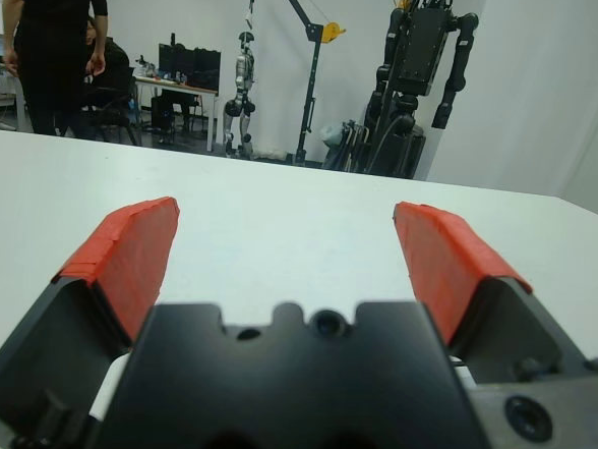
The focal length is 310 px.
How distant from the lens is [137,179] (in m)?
0.447

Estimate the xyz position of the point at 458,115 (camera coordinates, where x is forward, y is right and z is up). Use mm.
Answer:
(2801, 1410, 964)

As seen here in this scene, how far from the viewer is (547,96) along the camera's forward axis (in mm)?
2755

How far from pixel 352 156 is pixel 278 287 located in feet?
8.264

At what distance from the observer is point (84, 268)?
0.234ft

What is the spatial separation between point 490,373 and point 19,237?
0.347 m

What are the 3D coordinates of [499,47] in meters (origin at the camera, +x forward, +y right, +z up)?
(2.637, 1.675, 1.476)

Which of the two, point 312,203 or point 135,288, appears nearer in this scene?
point 135,288

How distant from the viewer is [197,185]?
468mm

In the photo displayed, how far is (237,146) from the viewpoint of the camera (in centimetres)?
282.1

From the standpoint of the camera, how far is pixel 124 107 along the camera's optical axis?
2.567m

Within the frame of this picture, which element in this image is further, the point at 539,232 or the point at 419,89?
the point at 419,89

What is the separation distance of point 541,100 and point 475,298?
11.721ft

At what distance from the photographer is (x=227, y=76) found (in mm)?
2884

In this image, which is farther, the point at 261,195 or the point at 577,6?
the point at 577,6

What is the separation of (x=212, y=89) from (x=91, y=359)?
3.512 metres

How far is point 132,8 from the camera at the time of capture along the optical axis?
3106 millimetres

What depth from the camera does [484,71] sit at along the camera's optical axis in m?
2.694

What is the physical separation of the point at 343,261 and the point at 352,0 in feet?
10.602

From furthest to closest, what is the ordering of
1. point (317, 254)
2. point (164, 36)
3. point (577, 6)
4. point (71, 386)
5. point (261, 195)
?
1. point (164, 36)
2. point (577, 6)
3. point (261, 195)
4. point (317, 254)
5. point (71, 386)

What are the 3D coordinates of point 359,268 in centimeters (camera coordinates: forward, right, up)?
(32.4, 6.4, -4.6)

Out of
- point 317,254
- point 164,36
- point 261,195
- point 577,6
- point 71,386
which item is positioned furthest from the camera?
point 164,36

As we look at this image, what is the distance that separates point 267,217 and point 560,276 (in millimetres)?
384
